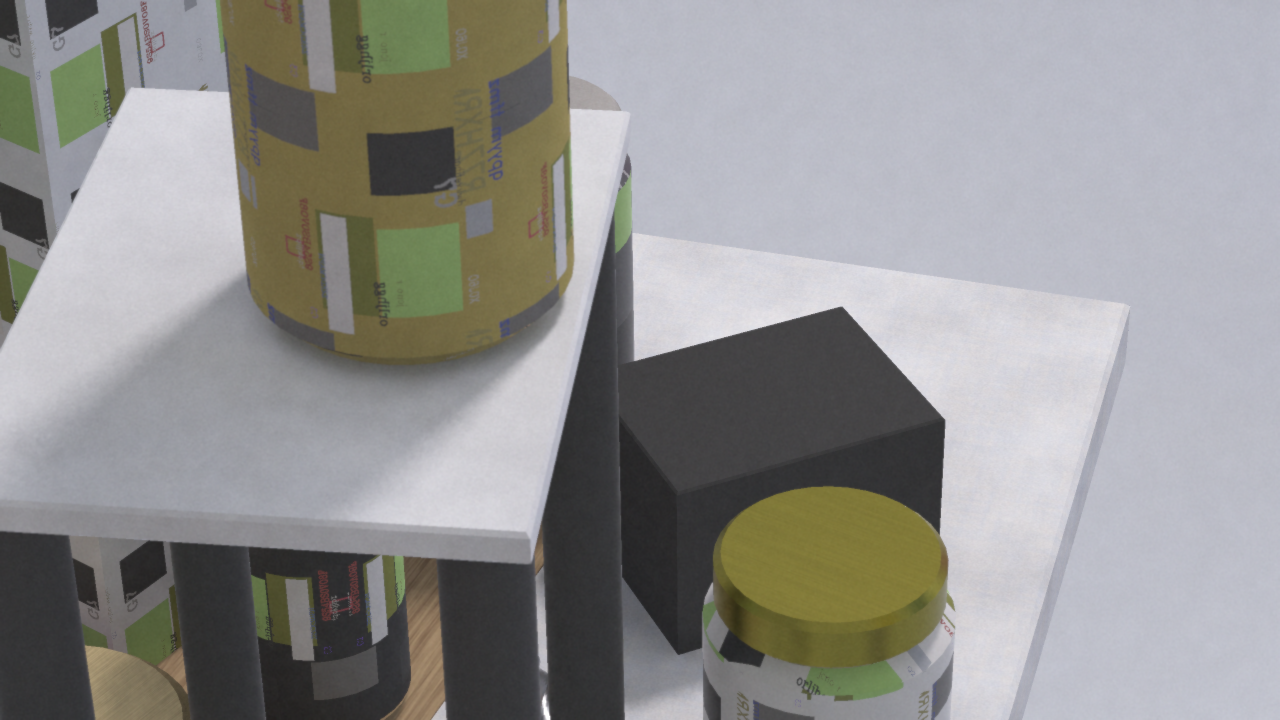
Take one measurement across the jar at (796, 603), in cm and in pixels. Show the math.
Physical size ≈ 6.5 cm
Edges: (704, 603), (953, 603)
Apparent size = 953 - 704 = 249 px
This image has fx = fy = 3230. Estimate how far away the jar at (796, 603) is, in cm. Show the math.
Distance = focal length · physical size / apparent size = 3230 · 6.5 / 249 = 84.3 cm
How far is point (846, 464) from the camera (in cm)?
99.7
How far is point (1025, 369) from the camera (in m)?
1.138
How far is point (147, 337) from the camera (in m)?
0.689
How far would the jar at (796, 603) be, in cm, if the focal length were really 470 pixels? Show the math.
Distance = focal length · physical size / apparent size = 470 · 6.5 / 249 = 12.3 cm
